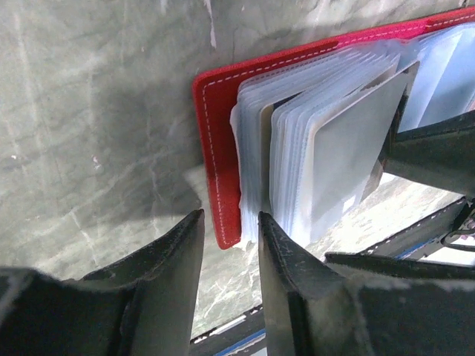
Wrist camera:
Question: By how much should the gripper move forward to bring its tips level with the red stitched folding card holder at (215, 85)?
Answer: 1.3 centimeters

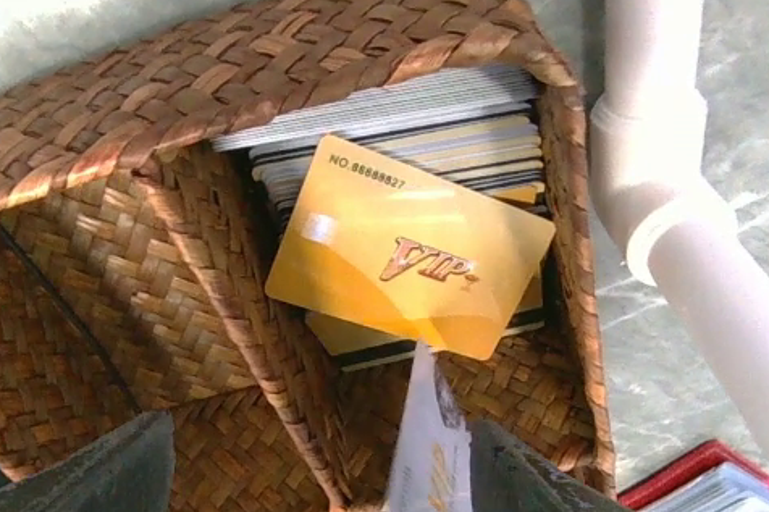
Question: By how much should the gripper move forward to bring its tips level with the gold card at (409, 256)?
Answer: 8.6 centimeters

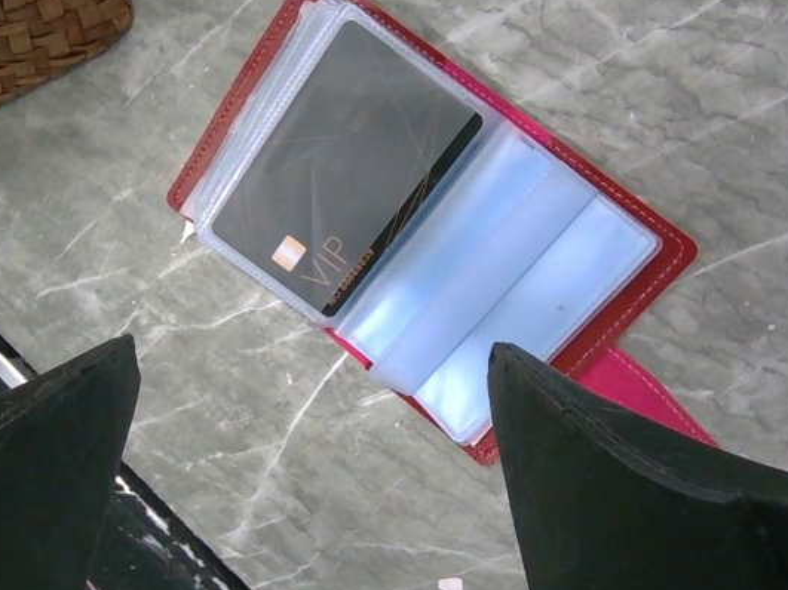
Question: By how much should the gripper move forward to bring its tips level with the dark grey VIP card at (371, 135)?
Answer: 8.6 centimeters

